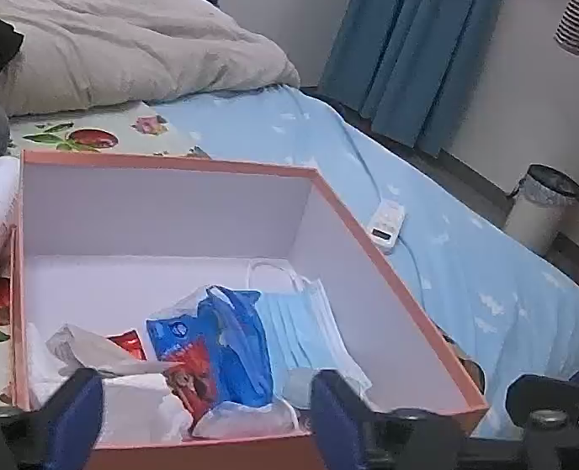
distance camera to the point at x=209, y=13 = 130 cm.
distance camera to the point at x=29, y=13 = 93 cm.
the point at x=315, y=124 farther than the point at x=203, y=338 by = 55 cm.
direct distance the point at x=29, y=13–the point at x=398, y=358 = 81 cm.
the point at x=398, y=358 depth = 52 cm.
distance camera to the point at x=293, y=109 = 112 cm.
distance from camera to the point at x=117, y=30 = 101 cm.
